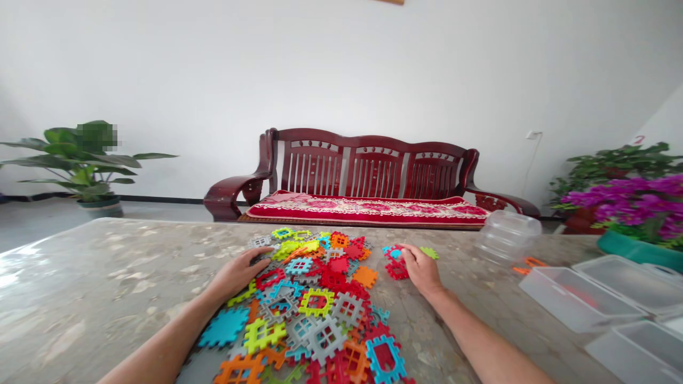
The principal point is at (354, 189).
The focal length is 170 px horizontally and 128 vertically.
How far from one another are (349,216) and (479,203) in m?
1.122

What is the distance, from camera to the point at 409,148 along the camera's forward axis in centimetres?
136.6

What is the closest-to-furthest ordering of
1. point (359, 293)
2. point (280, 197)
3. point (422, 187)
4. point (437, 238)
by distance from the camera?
point (359, 293) → point (437, 238) → point (280, 197) → point (422, 187)

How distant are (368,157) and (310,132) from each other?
0.494m

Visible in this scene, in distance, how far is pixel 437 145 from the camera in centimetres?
141.1

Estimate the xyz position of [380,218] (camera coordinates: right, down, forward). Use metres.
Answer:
(0.142, 0.212, 0.933)

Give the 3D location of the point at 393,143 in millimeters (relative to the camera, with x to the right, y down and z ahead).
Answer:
(309, -490, 1346)

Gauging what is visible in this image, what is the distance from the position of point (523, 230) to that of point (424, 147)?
113.3 centimetres

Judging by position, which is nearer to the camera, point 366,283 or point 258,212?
point 366,283

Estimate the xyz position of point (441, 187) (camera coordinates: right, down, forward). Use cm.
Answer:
(76.9, -2.6, 148.3)

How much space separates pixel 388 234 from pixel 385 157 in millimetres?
962

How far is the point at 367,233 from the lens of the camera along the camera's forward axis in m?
0.586

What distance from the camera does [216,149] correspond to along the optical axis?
1.582 meters

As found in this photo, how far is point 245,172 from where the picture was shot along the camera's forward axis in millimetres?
1698

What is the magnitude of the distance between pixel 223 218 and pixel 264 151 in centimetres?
65.8

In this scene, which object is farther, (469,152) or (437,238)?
(469,152)

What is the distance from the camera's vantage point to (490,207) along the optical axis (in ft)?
4.082

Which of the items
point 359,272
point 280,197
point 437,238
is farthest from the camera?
point 280,197

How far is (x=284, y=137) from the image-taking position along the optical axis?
4.079ft

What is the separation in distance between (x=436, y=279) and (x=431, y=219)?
2.360 ft

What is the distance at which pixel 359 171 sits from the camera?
1357mm

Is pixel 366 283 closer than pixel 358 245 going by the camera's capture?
Yes

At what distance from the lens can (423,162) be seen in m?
1.407
